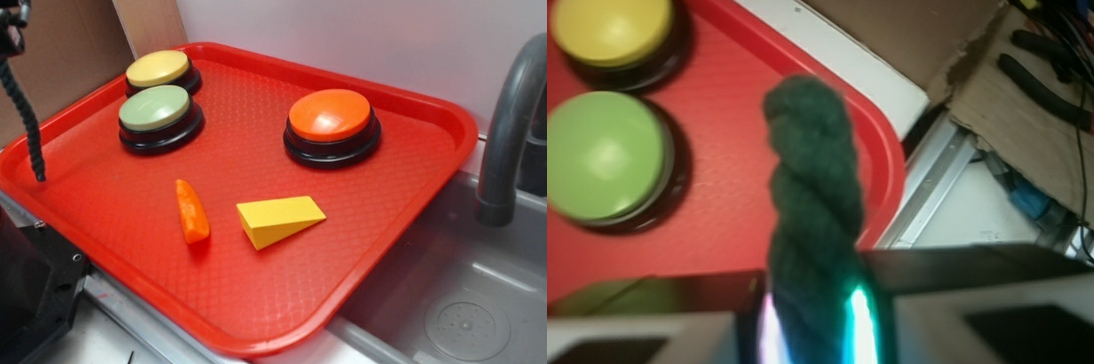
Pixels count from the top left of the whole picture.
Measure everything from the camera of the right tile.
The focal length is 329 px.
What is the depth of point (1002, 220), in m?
0.23
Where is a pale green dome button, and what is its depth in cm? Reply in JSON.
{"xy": [599, 158], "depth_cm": 16.6}
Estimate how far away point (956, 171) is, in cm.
21.0
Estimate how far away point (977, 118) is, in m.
0.21
